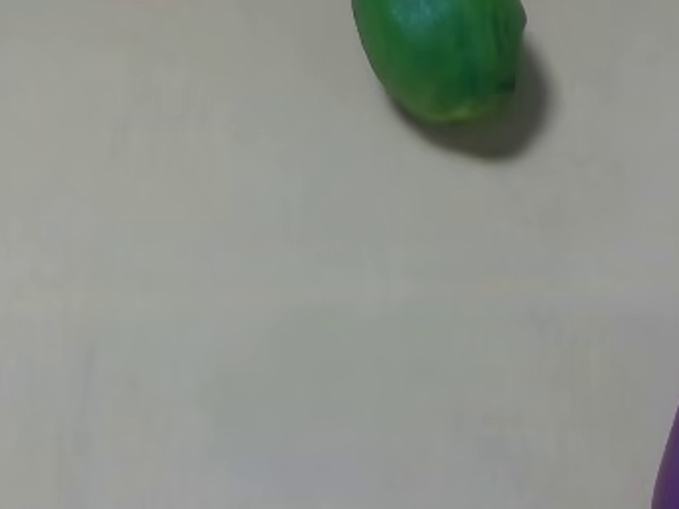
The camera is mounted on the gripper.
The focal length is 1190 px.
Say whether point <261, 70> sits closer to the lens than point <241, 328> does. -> No.
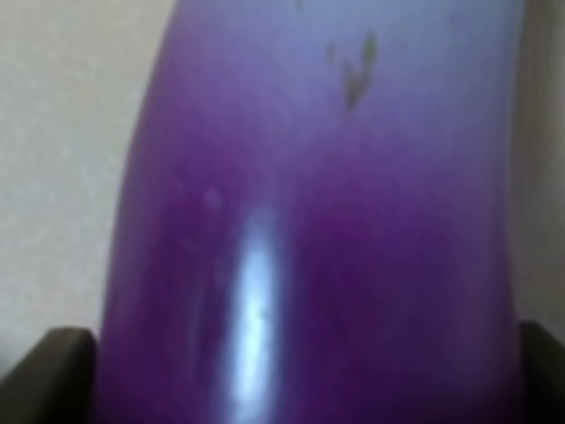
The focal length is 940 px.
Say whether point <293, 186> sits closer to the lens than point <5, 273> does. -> Yes.
